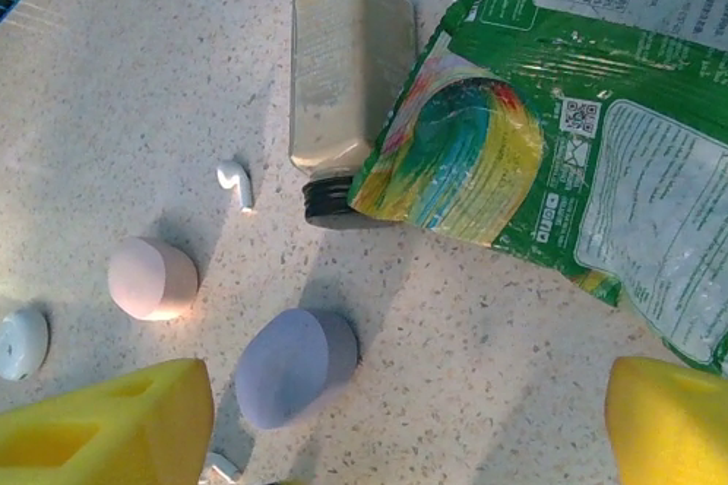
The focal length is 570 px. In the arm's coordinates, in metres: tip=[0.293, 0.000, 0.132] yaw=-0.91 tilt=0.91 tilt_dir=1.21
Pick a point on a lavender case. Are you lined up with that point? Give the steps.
Lavender case: pixel (293, 367)
Where the gripper would land if lowered vertically: (613, 359)
Error right in the image ≈ -0.122 m
Error up in the image ≈ -0.004 m
Image right, in the arm's axes = (cos(yaw), sin(yaw)) = (cos(-0.91), sin(-0.91)) = (0.614, -0.790)
Image up, in the arm's axes = (-sin(yaw), cos(yaw)) = (0.790, 0.614)
Move = error right * image right + error up * image up = -0.122 * (0.614, -0.790) + (-0.004) * (0.790, 0.614) = (-0.078, 0.094) m
Goal = tip + move = (0.293, 0.000) + (-0.078, 0.094) = (0.215, 0.094) m
Distance to move = sqrt((-0.078)^2 + 0.094^2) = 0.122 m
Lined up (within 0.02 m)? 0.122 >= 0.02, so no
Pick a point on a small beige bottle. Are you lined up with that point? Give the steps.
Small beige bottle: pixel (347, 82)
Where the gripper would land if lowered vertically: (613, 359)
Error right in the image ≈ -0.079 m
Error up in the image ≈ 0.104 m
Image right, in the arm's axes = (cos(yaw), sin(yaw)) = (cos(-0.91), sin(-0.91)) = (0.614, -0.790)
Image up, in the arm's axes = (-sin(yaw), cos(yaw)) = (0.790, 0.614)
Move = error right * image right + error up * image up = -0.079 * (0.614, -0.790) + 0.104 * (0.790, 0.614) = (0.034, 0.126) m
Goal = tip + move = (0.293, 0.000) + (0.034, 0.126) = (0.327, 0.126) m
Distance to move = sqrt(0.034^2 + 0.126^2) = 0.131 m
Lined up (within 0.02 m)? 0.131 >= 0.02, so no
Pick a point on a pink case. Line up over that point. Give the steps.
Pink case: pixel (154, 279)
Where the gripper would land if lowered vertically: (613, 359)
Error right in the image ≈ -0.229 m
Error up in the image ≈ 0.038 m
Image right, in the arm's axes = (cos(yaw), sin(yaw)) = (cos(-0.91), sin(-0.91)) = (0.614, -0.790)
Image up, in the arm's axes = (-sin(yaw), cos(yaw)) = (0.790, 0.614)
Move = error right * image right + error up * image up = -0.229 * (0.614, -0.790) + 0.038 * (0.790, 0.614) = (-0.111, 0.204) m
Goal = tip + move = (0.293, 0.000) + (-0.111, 0.204) = (0.182, 0.204) m
Distance to move = sqrt((-0.111)^2 + 0.204^2) = 0.232 m
Already lined up (within 0.02 m)? 0.232 >= 0.02, so no
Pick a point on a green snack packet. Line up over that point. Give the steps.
Green snack packet: pixel (632, 155)
Where the gripper would land if lowered vertically: (613, 359)
Error right in the image ≈ 0.020 m
Error up in the image ≈ 0.059 m
Image right, in the arm's axes = (cos(yaw), sin(yaw)) = (cos(-0.91), sin(-0.91)) = (0.614, -0.790)
Image up, in the arm's axes = (-sin(yaw), cos(yaw)) = (0.790, 0.614)
Move = error right * image right + error up * image up = 0.020 * (0.614, -0.790) + 0.059 * (0.790, 0.614) = (0.059, 0.020) m
Goal = tip + move = (0.293, 0.000) + (0.059, 0.020) = (0.352, 0.020) m
Distance to move = sqrt(0.059^2 + 0.020^2) = 0.062 m
Already lined up (within 0.02 m)? 0.062 >= 0.02, so no
